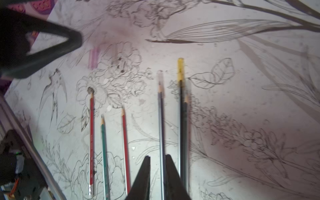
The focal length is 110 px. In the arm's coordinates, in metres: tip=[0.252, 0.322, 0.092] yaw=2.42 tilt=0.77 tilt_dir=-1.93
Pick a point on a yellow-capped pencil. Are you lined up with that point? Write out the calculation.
Yellow-capped pencil: pixel (181, 103)
Going straight down, the gripper lands at: (175, 147)
Offset right in the picture ≈ 0.011 m
Offset up in the picture ≈ 0.062 m
Picture right, in the arm's axes = (cos(yaw), sin(yaw)) = (cos(2.42), sin(2.42)) = (-0.751, 0.661)
Picture up, in the arm's axes = (-sin(yaw), cos(yaw)) = (-0.661, -0.751)
Move = offset right × picture right + offset up × picture up = 0.011 × (-0.751, 0.661) + 0.062 × (-0.661, -0.751) = (-0.049, -0.039) m
New position = tip + move = (0.252, 0.322) + (-0.049, -0.039) = (0.203, 0.283) m
Length of the move = √((-0.049)² + (-0.039)²) = 0.063 m
Lined up (within 0.02 m)? 0.063 ≥ 0.02, so no
